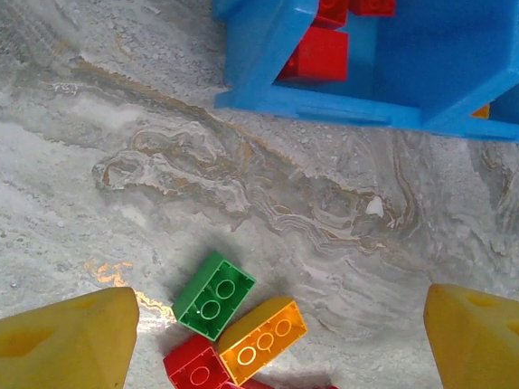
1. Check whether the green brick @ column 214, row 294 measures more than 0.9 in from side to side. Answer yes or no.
Yes.
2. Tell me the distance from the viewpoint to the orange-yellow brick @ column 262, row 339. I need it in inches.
Roughly 10.1 in.
